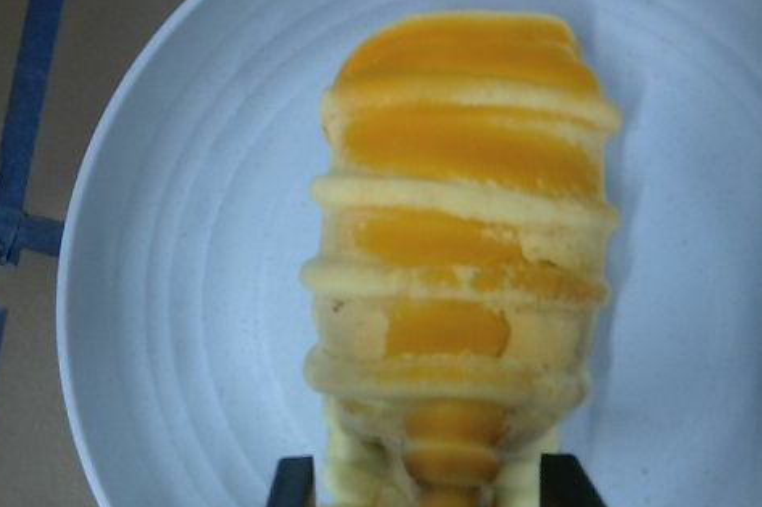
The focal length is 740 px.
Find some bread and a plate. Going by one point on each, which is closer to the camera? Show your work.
Bread: pixel (455, 279), depth ≈ 14.2 cm
Plate: pixel (727, 432), depth ≈ 18.0 cm
Depths: 14.2 < 18.0
Closer to the camera: bread
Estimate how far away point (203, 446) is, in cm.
18.9
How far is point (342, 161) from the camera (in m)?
0.16
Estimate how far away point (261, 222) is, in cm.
19.2
